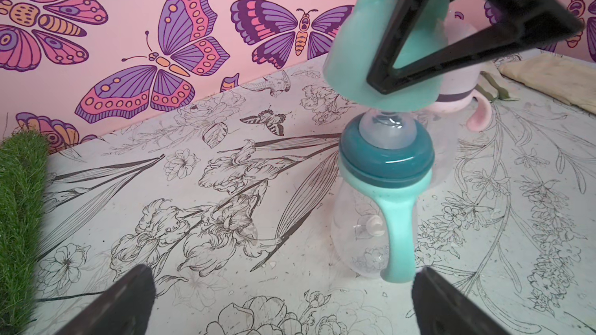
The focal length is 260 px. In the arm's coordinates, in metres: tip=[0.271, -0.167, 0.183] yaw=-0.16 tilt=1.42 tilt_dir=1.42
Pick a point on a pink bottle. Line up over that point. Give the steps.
Pink bottle: pixel (462, 91)
Going straight down, the gripper lands: below the picture
Gap right in the picture ≈ 0.164 m
Gap up in the picture ≈ 0.171 m
Picture right, in the arm's axes = (cos(yaw), sin(yaw)) = (cos(-0.16), sin(-0.16)) = (0.987, -0.159)
Picture up, in the arm's axes = (-sin(yaw), cos(yaw)) = (0.159, 0.987)
Move = gap right × picture right + gap up × picture up = 0.164 × (0.987, -0.159) + 0.171 × (0.159, 0.987) = (0.189, 0.143) m
Target = tip + move = (0.271, -0.167) + (0.189, 0.143) = (0.460, -0.024) m
Length of the move = √(0.189² + 0.143²) = 0.237 m
Lined up already (within 0.02 m)? 0.237 ≥ 0.02, so no
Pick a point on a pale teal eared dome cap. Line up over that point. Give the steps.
Pale teal eared dome cap: pixel (352, 64)
Going straight down, the gripper lands: below the picture
Gap right in the picture ≈ 0.044 m
Gap up in the picture ≈ 0.101 m
Picture right, in the arm's axes = (cos(yaw), sin(yaw)) = (cos(-0.16), sin(-0.16)) = (0.987, -0.159)
Picture up, in the arm's axes = (-sin(yaw), cos(yaw)) = (0.159, 0.987)
Move = gap right × picture right + gap up × picture up = 0.044 × (0.987, -0.159) + 0.101 × (0.159, 0.987) = (0.059, 0.093) m
Target = tip + move = (0.271, -0.167) + (0.059, 0.093) = (0.330, -0.074) m
Length of the move = √(0.059² + 0.093²) = 0.110 m
Lined up already (within 0.02 m)? 0.110 ≥ 0.02, so no
